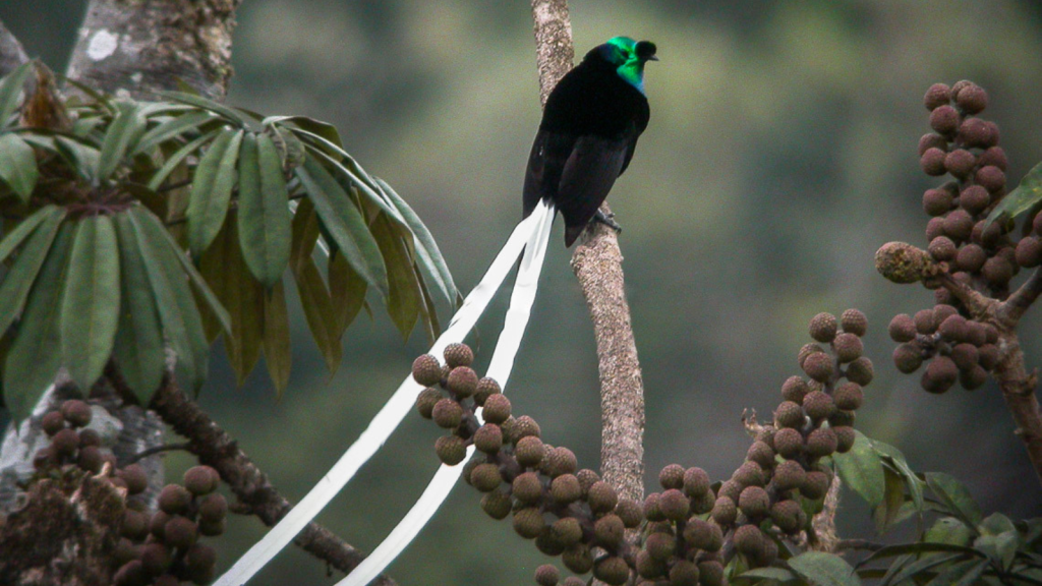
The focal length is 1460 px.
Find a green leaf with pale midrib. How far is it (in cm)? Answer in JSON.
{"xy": [91, 301], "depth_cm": 113.1}
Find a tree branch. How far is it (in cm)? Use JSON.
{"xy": [247, 477], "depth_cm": 128.5}
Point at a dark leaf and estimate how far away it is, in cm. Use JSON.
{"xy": [137, 320], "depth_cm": 115.1}
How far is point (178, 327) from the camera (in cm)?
114.8
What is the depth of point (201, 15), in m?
1.731
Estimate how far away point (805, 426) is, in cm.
122.6
